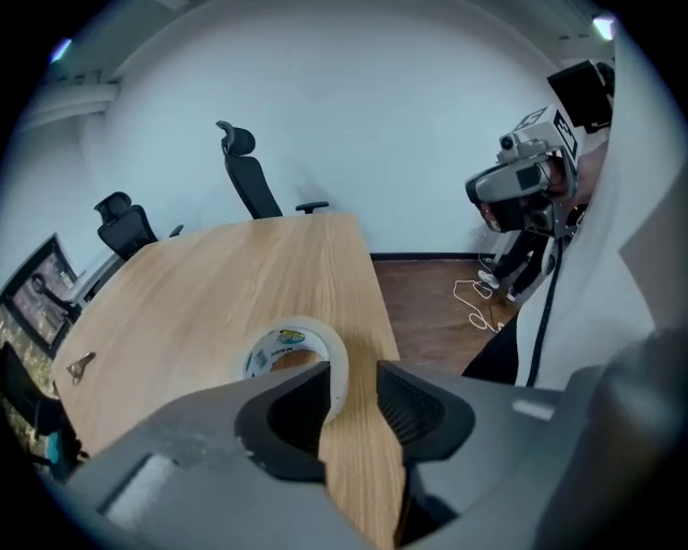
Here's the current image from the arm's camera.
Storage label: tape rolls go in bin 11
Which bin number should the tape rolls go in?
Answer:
Bin 11
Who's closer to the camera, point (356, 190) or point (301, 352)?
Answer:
point (301, 352)
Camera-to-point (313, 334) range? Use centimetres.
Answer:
Maybe 15.5 cm.
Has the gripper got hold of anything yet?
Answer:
No, its jaws are open near the tape
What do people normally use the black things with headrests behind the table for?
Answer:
Sitting at a desk or table
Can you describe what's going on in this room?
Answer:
A gripper with dark jaws reaches over a light wooden table, where a white roll of tape and a small metallic object are lying. Black office chairs stand around the table in front of a plain pale wall. On the right, another gripper-like device with black-and-white markers is visible, along with someone's legs and a white cable on the brown floor.
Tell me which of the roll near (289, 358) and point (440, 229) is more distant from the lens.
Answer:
Point (440, 229) is farther.
